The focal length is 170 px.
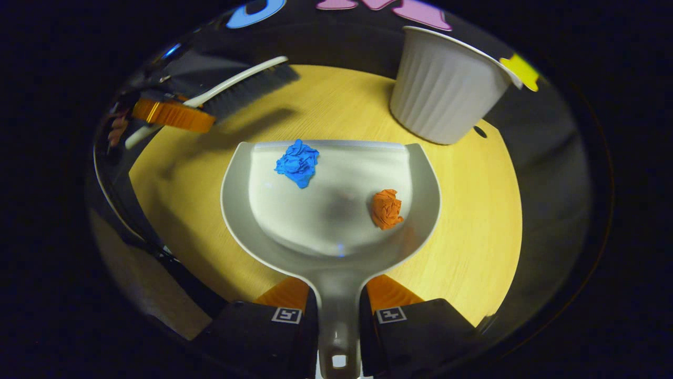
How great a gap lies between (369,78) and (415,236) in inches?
19.42

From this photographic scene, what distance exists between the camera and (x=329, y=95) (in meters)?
0.319

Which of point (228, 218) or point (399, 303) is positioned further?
point (228, 218)

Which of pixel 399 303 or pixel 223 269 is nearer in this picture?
pixel 399 303

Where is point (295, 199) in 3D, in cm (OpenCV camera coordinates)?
(-4.1, 0.7, 16.1)

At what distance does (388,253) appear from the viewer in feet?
0.431

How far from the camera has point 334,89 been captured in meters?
0.333

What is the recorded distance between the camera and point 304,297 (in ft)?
0.287

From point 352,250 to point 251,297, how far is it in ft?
0.491

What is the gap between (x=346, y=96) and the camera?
1.041 ft

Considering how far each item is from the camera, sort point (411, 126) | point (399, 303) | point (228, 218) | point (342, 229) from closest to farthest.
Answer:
point (399, 303)
point (228, 218)
point (342, 229)
point (411, 126)

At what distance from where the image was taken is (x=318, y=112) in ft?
0.941

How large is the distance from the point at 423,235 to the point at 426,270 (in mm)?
94

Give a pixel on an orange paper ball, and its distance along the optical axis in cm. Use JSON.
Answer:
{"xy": [386, 208], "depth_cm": 15.1}

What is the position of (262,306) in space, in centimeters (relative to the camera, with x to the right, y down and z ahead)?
(-4.1, 6.9, 6.5)

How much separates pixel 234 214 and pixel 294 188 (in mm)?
66

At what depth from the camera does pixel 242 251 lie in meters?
0.179

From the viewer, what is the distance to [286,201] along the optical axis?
0.160m

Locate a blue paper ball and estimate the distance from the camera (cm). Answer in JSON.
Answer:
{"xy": [297, 162], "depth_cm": 16.0}
